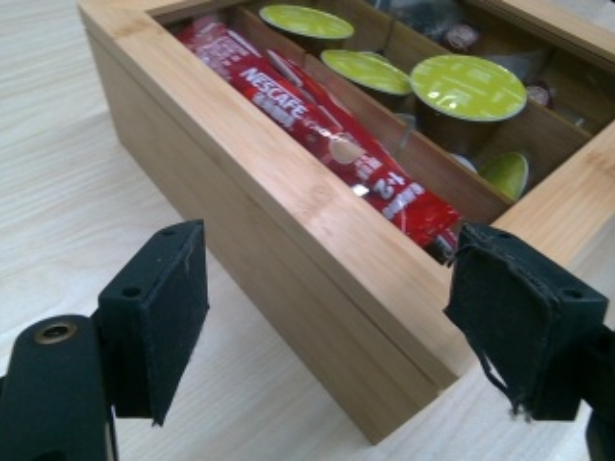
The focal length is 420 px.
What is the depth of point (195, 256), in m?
0.093
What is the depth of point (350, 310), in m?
0.130
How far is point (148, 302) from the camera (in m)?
0.069
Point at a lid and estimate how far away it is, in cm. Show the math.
Location: (464, 85)
Edge pixels: (414, 88), (523, 88)
Size in the image = 523 − 414 = 109 px
Actual size ≈ 5.3 cm
Distance = focal length × actual size ÷ size in the image = 420 × 5.3 ÷ 109 = 20.4 cm
